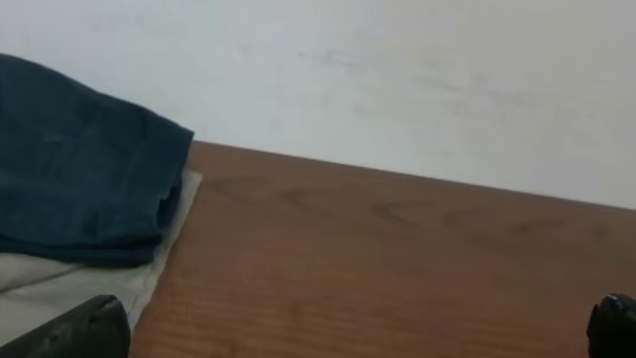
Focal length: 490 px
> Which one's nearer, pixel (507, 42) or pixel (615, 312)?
Pixel (615, 312)
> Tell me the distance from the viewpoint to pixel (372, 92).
62.2 centimetres
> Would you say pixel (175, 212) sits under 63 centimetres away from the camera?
Yep
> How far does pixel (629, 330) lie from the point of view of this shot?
8.1 centimetres
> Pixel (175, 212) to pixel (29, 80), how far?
23.8 centimetres
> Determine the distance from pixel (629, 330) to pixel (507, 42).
57.4 centimetres
